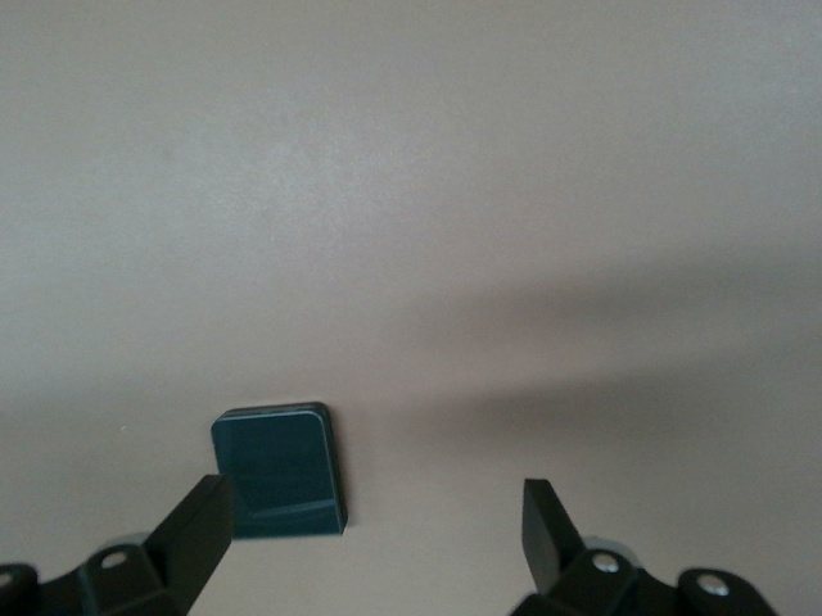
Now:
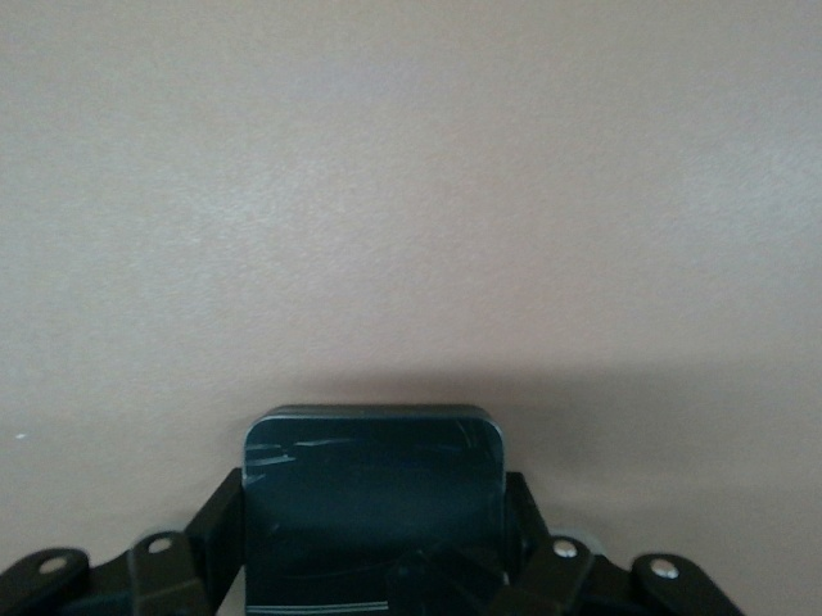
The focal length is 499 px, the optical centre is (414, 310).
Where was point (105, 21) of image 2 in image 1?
[114, 230]
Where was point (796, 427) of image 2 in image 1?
[490, 395]
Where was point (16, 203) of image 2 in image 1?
[95, 324]
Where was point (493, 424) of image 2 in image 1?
[320, 410]
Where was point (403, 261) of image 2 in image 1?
[277, 331]
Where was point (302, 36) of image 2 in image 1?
[207, 223]
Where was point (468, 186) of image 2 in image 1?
[302, 290]
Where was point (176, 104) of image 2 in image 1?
[155, 267]
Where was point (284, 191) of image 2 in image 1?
[214, 304]
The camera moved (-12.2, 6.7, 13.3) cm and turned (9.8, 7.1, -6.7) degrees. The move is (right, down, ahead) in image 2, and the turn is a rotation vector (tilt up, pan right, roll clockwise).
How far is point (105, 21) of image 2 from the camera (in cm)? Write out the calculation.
In image 1: (114, 230)
Lens distortion: small
Corrected for the turn = (114, 230) rotated by (-9.8, -7.1, 6.7) degrees = (37, 272)
Parallax in y = 272 - 21 = 251 px
Pixels from centre = 272 - 310 = -38 px
Depth = (focal length × move down - pixels from centre × move ahead) / parallax = (499 × 6.7 - (-38) × 13.3) / 251 = (3343.3 - (-505.4)) / 251 = 3848.7 / 251 = 15.3 cm
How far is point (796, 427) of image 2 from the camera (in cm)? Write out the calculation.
In image 1: (490, 395)
Lens distortion: small
Corrected for the turn = (490, 395) rotated by (-9.8, -7.1, 6.7) degrees = (414, 490)
Parallax in x = 414 - 796 = -382 px
Pixels from centre = 414 - 414 = 0 px
Depth = (focal length × move right - pixels from centre × move ahead) / parallax = (499 × (-12.2) - 0 × 13.3) / (-382) = (-6087.8 - 0) / (-382) = -6087.8 / (-382) = 15.9 cm
